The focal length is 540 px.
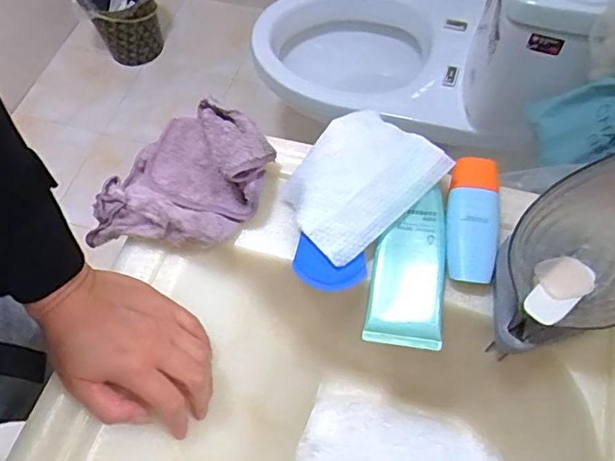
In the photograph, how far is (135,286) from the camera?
16.80 inches

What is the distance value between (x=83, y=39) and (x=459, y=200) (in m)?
1.681

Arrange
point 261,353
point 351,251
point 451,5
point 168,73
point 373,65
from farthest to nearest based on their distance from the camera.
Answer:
point 168,73 > point 373,65 > point 451,5 > point 261,353 > point 351,251

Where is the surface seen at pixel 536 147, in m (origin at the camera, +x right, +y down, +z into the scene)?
(0.337, -0.122, 0.792)

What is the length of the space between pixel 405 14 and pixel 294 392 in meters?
0.994

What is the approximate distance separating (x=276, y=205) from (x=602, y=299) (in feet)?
0.864

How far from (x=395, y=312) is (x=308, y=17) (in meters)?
1.075

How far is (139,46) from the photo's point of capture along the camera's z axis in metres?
1.673

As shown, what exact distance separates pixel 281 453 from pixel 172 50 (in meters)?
1.539

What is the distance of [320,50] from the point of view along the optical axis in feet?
4.517

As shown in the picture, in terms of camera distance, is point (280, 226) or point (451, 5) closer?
point (280, 226)

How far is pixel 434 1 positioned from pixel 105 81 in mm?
1132

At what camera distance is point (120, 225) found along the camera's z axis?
0.445 metres

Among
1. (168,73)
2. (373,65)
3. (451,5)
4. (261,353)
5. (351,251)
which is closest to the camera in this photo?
(351,251)

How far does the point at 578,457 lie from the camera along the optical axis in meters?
0.391

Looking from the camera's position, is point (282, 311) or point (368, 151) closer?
point (368, 151)

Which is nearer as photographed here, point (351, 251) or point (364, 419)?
point (351, 251)

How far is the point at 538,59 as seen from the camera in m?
0.869

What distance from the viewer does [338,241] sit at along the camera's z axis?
433 millimetres

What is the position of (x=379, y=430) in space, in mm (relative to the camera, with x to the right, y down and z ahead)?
(69, 191, 514)

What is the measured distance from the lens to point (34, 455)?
384mm

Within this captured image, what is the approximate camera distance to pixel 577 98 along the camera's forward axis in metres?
0.720

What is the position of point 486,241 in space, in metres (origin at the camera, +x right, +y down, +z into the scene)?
(0.141, 0.008, 0.427)
